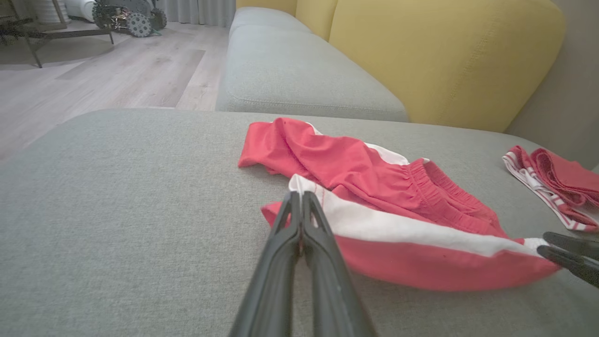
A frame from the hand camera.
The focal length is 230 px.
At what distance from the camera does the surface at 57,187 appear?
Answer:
22.5 cm
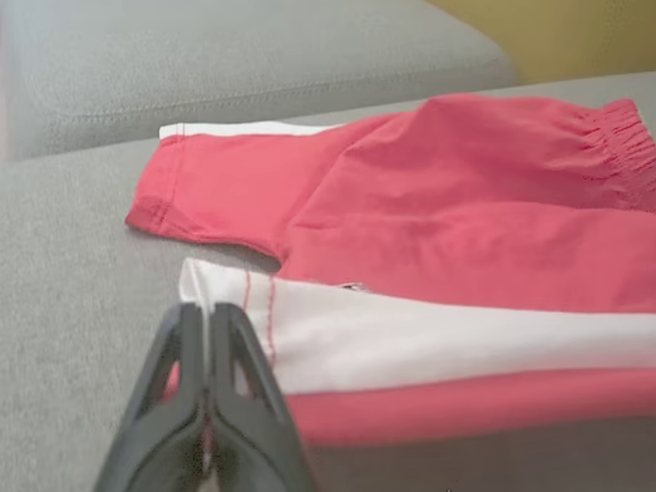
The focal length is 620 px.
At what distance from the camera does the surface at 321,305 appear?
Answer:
13.0 cm
